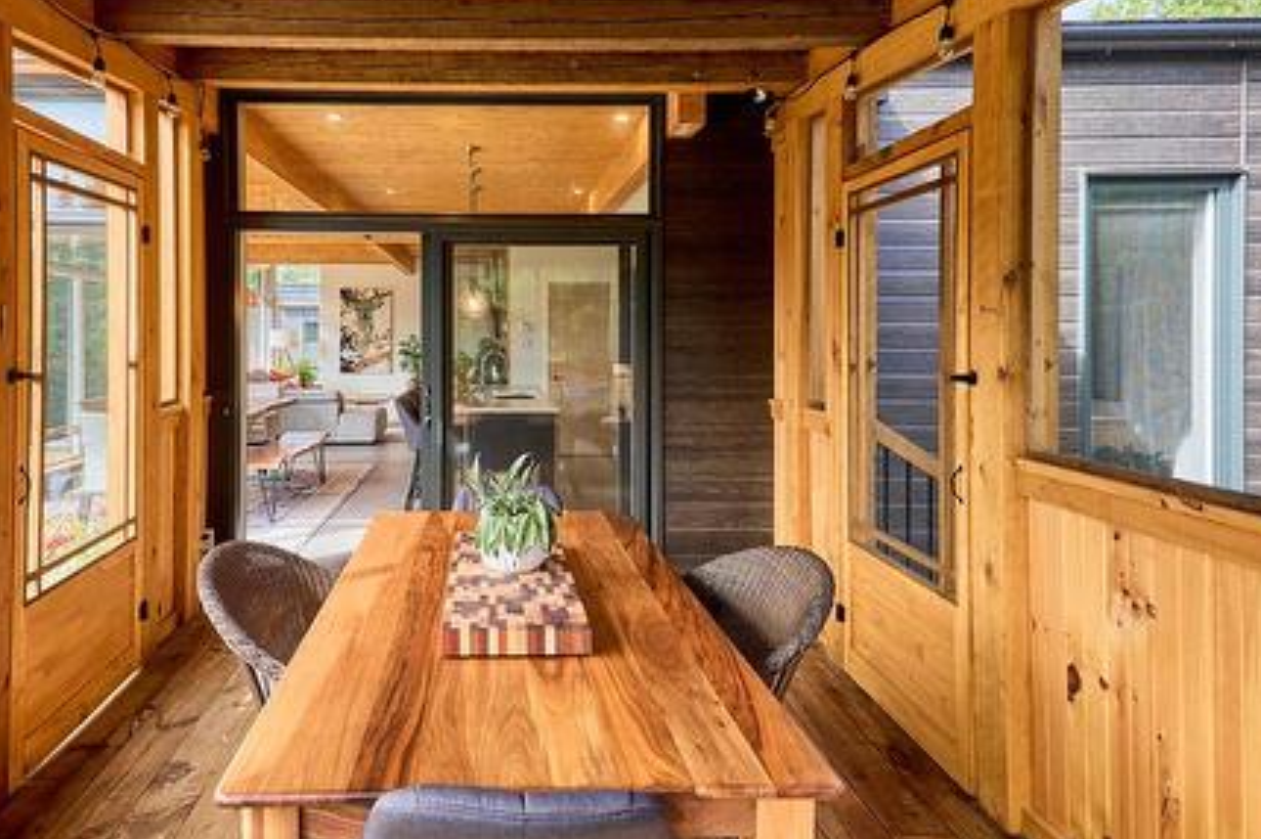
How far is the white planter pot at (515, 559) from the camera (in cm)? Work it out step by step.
Edges: (480, 560), (550, 556)
Actual size ≈ 16.9 cm
Apparent size = √((550 - 480)² + (560 - 556)²) = 70 px
Focal length ≈ 900 px
Distance = focal length × actual size / apparent size = 900 × 16.9 / 70 = 217.3 cm
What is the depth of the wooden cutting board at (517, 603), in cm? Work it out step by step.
Edges: (440, 608), (586, 609)
Actual size ≈ 29.6 cm
Apparent size = √((586 - 440)² + (609 - 608)²) = 146 px
Distance = focal length × actual size / apparent size = 900 × 29.6 / 146 = 182.5 cm
